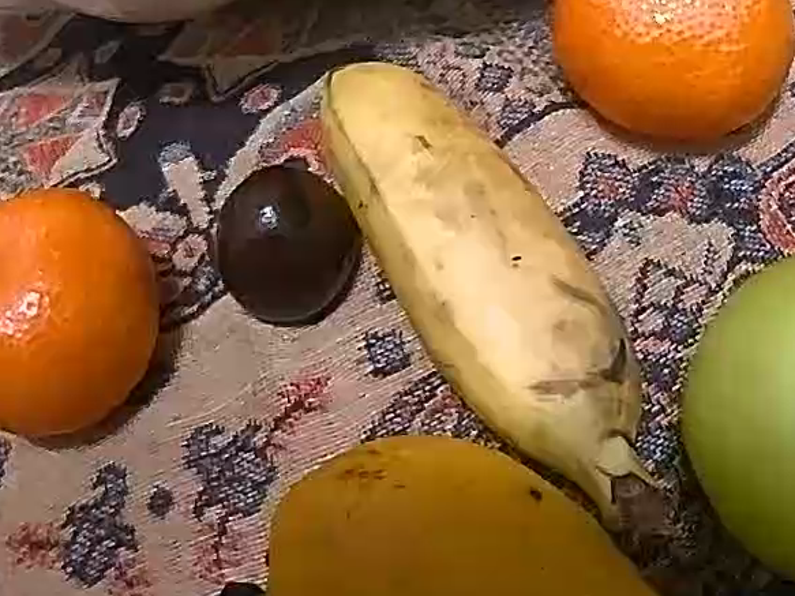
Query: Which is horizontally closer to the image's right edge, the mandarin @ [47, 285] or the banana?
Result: The banana
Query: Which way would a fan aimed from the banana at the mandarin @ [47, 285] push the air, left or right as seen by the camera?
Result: Left
